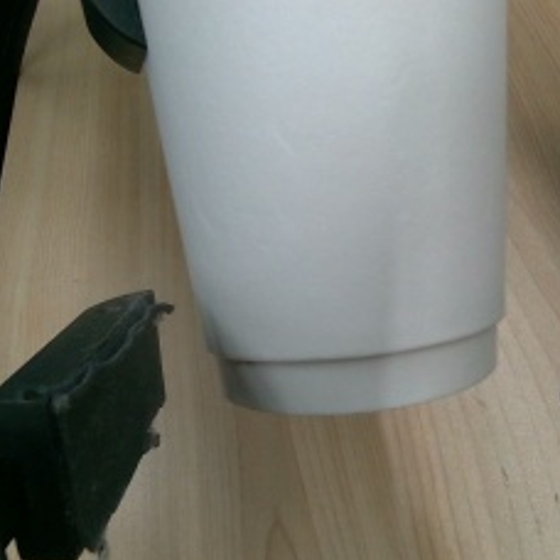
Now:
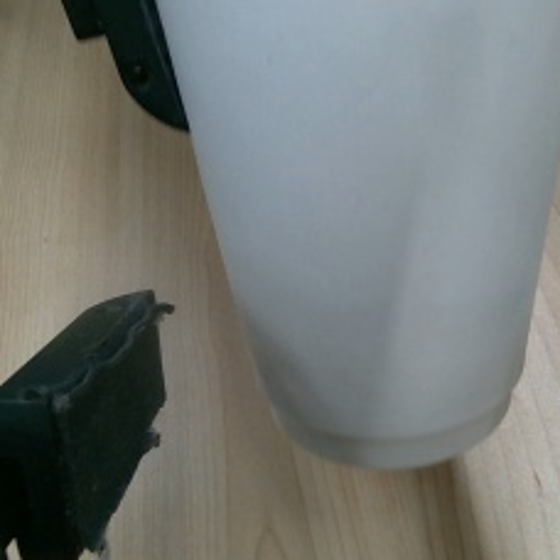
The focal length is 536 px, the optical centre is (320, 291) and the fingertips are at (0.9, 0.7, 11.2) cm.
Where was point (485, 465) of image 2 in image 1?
[459, 461]
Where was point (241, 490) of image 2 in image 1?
[252, 490]
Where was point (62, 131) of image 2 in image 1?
[89, 186]
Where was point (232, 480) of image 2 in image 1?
[243, 482]
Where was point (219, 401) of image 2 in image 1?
[231, 415]
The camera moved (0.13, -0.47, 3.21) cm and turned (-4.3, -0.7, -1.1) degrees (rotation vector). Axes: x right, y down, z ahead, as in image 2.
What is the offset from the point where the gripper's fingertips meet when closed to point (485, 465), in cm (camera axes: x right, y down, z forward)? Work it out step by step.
Match in image 1: (459, 461)
Lens distortion: small
With the camera's turn undone = (459, 461) rotated by (4.3, 0.7, 1.1) degrees = (460, 421)
Parallax in y = 421 - 465 = -44 px
Pixels from centre = 421 - 291 = 130 px
Depth = (focal length × move down - pixels from centre × move ahead) / parallax = (536 × (-0.47) - 130 × 3.21) / (-44) = (-251.92 - 417.3) / (-44) = -669.22 / (-44) = 15.2 cm
Right of the camera = (x - centre x) × depth / focal length = (485 - 320) × 15.2 / 536 = 4.7 cm
Down from the camera = (y - centre y) × depth / focal length = (465 - 291) × 15.2 / 536 = 4.9 cm
Offset = (right, down, depth) - fingertips = (4.7, 4.9, 15.2) - (0.9, 0.7, 11.2) = (3.8, 4.2, 4.0) cm
Between the fingers? no
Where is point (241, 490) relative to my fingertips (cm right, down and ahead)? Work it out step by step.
Match in image 1: (252, 490)
Lens distortion: small
With the camera's turn undone = (252, 490) rotated by (4.3, 0.7, 1.1) degrees = (257, 444)
Parallax in y = 444 - 490 = -46 px
Pixels from centre = 444 - 291 = 153 px
Depth = (focal length × move down - pixels from centre × move ahead) / parallax = (536 × (-0.47) - 153 × 3.21) / (-46) = (-251.92 - 491.13) / (-46) = -743.05 / (-46) = 16.2 cm
Right of the camera = (x - centre x) × depth / focal length = (241 - 320) × 16.2 / 536 = -2.4 cm
Down from the camera = (y - centre y) × depth / focal length = (490 - 291) × 16.2 / 536 = 6.0 cm
Offset = (right, down, depth) - fingertips = (-2.4, 6.0, 16.2) - (0.9, 0.7, 11.2) = (-3.3, 5.3, 5.0) cm
Between the fingers? no
